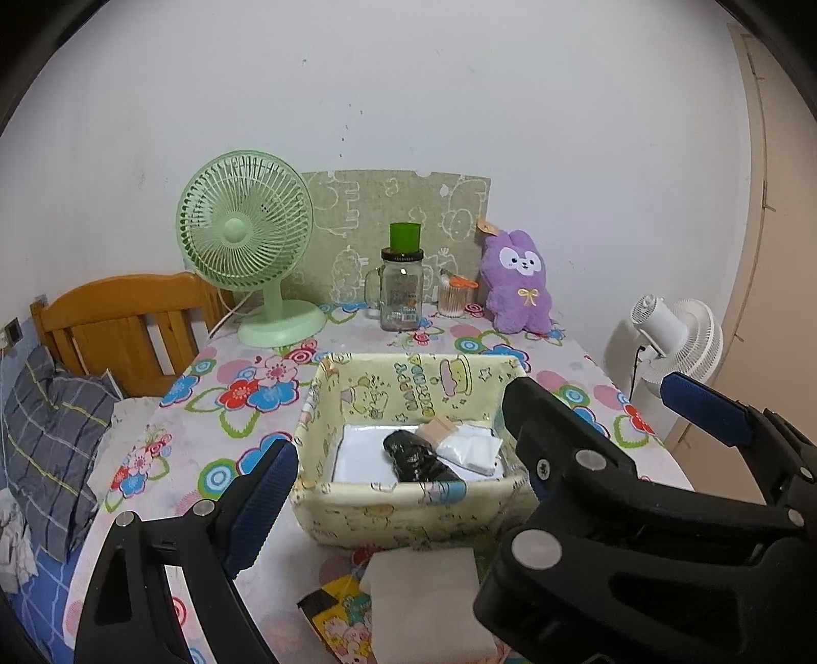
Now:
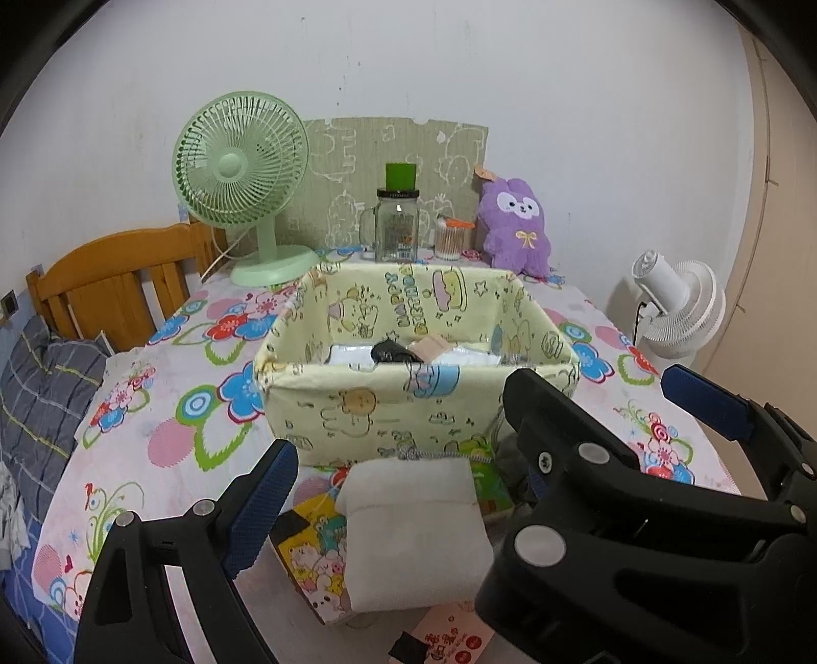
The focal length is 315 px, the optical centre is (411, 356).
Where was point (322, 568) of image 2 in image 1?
[351, 636]
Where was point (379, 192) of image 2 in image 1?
[384, 254]
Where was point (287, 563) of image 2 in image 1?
[321, 633]
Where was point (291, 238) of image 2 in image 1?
[296, 292]
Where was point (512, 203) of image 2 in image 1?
[514, 259]
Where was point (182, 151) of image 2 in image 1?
[185, 210]
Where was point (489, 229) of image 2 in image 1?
[491, 286]
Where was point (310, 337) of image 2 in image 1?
[326, 429]
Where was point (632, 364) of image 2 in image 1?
[628, 426]
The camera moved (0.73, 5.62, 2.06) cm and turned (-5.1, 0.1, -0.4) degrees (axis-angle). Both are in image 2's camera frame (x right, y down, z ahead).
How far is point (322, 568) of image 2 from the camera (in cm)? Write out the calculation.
Same point in image 1: (351, 636)
Lens distortion: too large to triangulate
Depth ≈ 13.9 cm
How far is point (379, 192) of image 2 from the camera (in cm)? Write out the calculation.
Same point in image 1: (384, 254)
Lens distortion: too large to triangulate
Depth ≈ 46.2 cm
